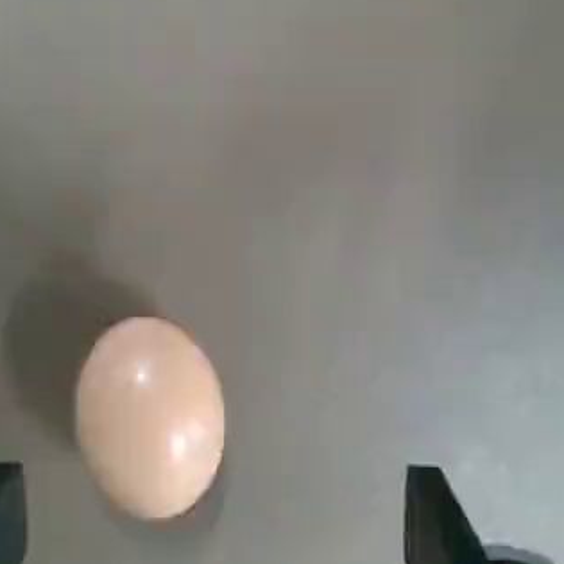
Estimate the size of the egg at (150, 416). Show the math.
True span: about 5.1 cm
Opposite edges: (150, 317), (150, 518)
Span in the image = 518 - 317 = 201 px
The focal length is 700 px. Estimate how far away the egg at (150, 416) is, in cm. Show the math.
Distance = focal length * true span / span in the image = 700 * 5.1 / 201 = 17.8 cm
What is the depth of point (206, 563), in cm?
21.9
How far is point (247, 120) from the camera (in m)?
0.212
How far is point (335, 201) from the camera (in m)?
0.218
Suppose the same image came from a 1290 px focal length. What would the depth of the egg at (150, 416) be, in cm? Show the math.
Distance = focal length * true span / span in the image = 1290 * 5.1 / 201 = 32.7 cm
